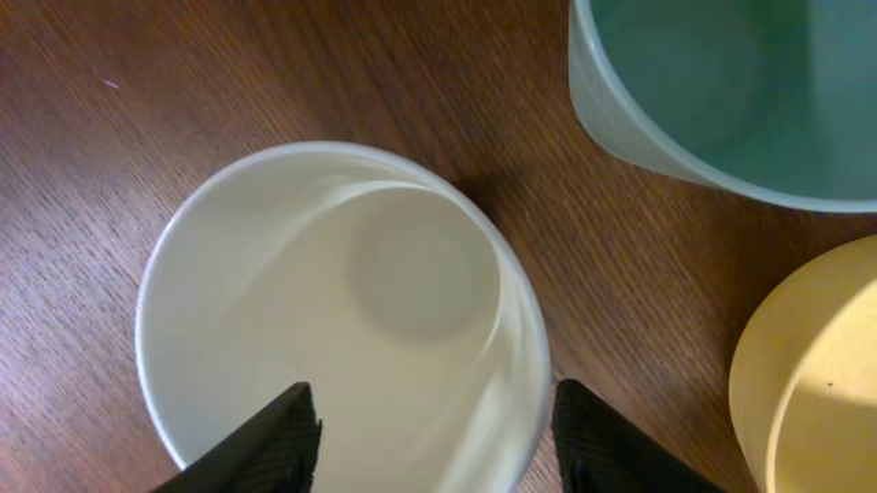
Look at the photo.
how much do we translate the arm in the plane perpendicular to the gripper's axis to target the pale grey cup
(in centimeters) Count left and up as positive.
[-8.9, 5.7]

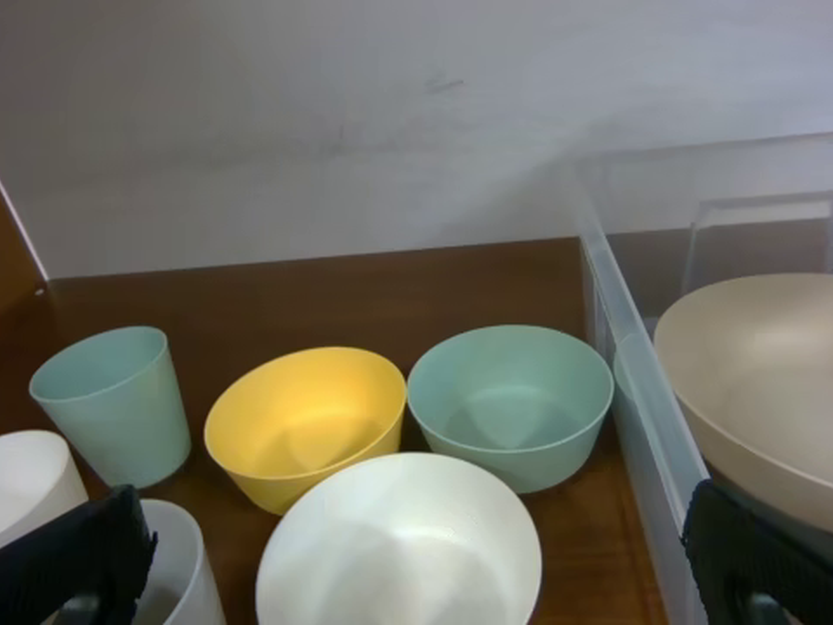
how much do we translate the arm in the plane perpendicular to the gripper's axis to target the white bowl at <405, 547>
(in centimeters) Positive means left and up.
[0.9, -15.9]

